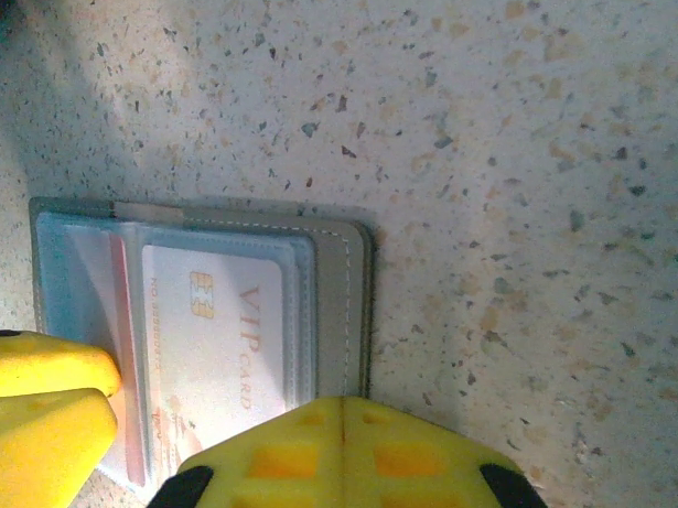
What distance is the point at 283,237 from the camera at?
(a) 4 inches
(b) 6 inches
a
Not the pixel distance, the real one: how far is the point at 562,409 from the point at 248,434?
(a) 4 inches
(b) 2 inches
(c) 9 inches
b
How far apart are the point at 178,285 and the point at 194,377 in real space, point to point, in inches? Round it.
1 inch
